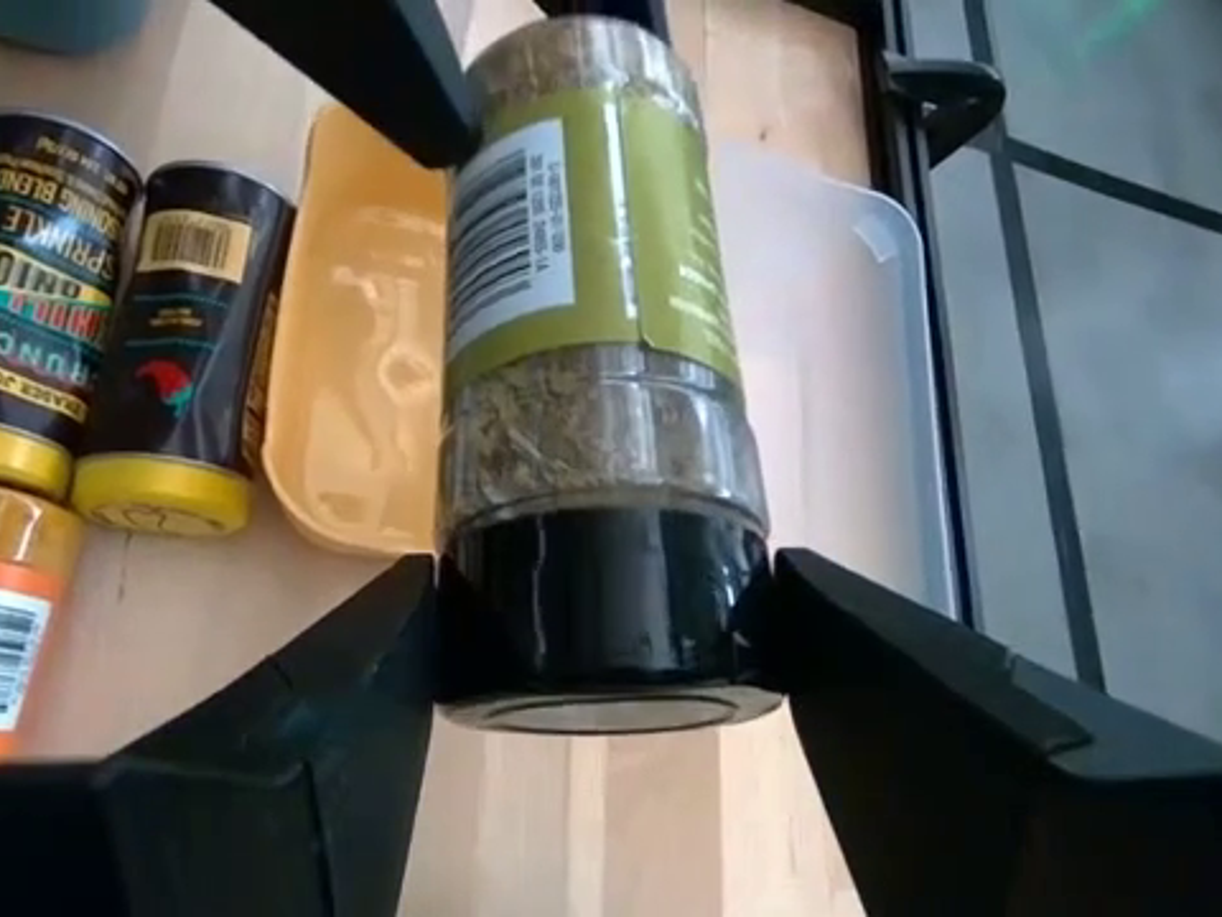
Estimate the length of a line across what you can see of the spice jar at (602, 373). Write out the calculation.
Real size ~ 3.8 cm
Endpoints: (446, 383), (736, 366)
Size in the image = sqrt((736 - 446)**2 + (383 - 366)**2) = 290 px
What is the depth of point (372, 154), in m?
0.296
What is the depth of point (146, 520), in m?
0.241
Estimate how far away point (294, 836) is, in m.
0.057
